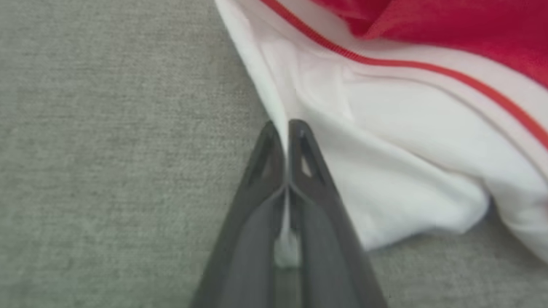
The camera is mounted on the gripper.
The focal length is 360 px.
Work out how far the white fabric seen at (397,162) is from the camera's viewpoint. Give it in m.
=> Depth: 0.092 m.
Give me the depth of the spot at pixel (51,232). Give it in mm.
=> Depth: 97 mm.
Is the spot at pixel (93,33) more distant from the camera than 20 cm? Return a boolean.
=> false
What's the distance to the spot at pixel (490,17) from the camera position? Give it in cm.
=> Roughly 8.8 cm.
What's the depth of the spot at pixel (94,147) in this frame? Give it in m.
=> It's about 0.108 m away.
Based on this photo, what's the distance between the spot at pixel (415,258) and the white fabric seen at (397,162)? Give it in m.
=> They're about 0.027 m apart.
